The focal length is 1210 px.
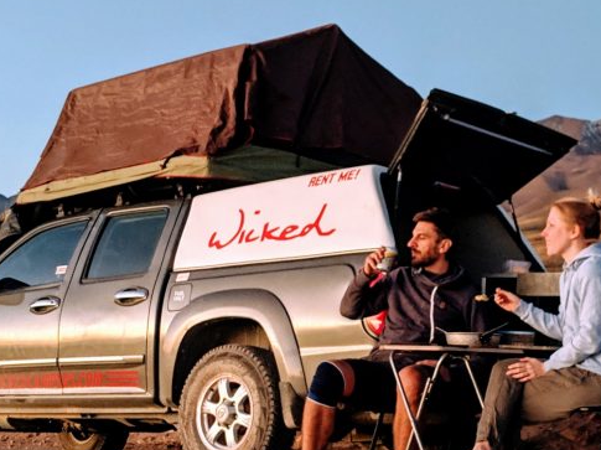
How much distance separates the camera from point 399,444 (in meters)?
6.12

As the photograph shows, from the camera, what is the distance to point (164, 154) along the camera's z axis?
8489mm

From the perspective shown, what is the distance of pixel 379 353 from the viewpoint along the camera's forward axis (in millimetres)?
6247

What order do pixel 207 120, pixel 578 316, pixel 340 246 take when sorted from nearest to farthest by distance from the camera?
pixel 578 316, pixel 340 246, pixel 207 120

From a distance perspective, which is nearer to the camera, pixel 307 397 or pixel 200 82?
pixel 307 397

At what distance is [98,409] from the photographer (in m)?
7.87

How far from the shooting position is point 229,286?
7.14 meters

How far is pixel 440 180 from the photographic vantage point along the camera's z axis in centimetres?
703

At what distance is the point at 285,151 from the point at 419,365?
8.81 ft

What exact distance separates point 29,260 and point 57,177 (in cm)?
109

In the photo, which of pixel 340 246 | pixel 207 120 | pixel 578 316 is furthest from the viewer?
pixel 207 120

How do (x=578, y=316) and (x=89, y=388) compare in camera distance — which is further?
(x=89, y=388)

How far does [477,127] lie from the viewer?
6.88 metres

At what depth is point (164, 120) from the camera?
8750 mm

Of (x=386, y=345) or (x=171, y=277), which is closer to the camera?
(x=386, y=345)

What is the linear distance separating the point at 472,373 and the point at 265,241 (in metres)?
1.61

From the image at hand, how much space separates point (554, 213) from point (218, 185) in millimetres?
2972

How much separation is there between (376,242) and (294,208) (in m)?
0.71

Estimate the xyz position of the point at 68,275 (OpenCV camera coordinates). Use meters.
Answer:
(-1.56, 0.34, 8.18)

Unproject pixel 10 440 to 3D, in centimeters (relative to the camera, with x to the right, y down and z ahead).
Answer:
(-285, 212, 1190)

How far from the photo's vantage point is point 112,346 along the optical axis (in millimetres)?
7711

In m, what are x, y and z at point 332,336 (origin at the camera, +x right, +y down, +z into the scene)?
(0.18, 0.61, 6.63)

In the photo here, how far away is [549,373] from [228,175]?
3140mm
